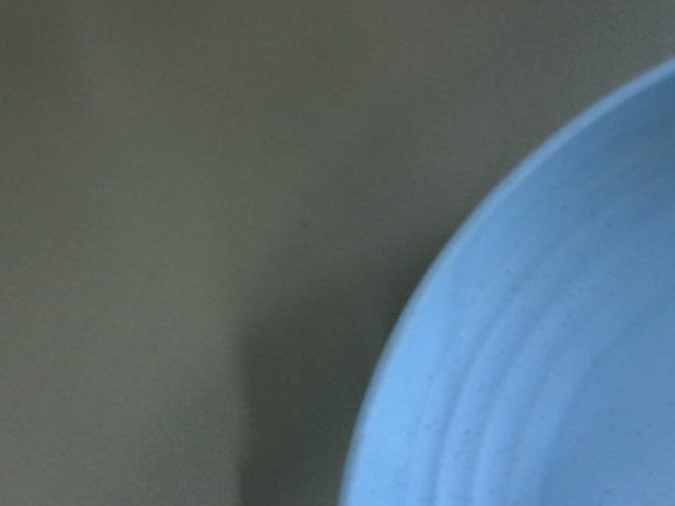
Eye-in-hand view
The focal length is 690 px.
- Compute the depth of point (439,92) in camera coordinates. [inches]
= 6
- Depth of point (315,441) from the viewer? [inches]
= 7
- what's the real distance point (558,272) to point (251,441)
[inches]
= 3
